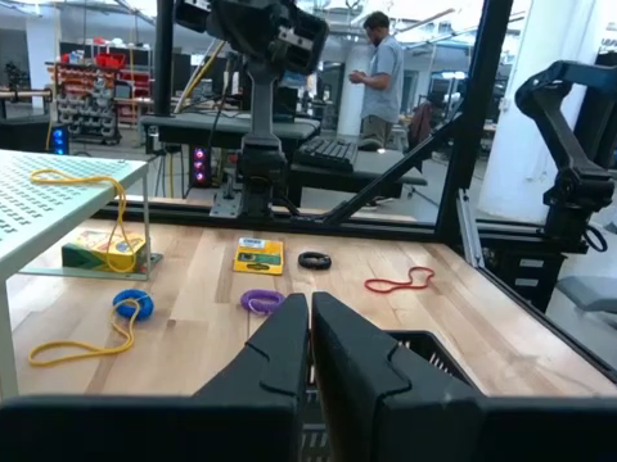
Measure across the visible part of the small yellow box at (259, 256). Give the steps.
True size ≈ 7.3 cm
Opposite edges: (236, 254), (283, 258)
Size in the image = √((283 − 236)² + (258 − 254)²) = 47 px
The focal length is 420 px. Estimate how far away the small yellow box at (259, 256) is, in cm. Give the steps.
Distance = focal length × true size / size in the image = 420 × 7.3 / 47 = 65.2 cm
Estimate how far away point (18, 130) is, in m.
4.04
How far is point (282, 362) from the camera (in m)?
0.07
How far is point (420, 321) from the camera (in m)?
0.50
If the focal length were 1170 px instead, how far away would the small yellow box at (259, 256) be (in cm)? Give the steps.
Distance = focal length × true size / size in the image = 1170 × 7.3 / 47 = 181.7 cm
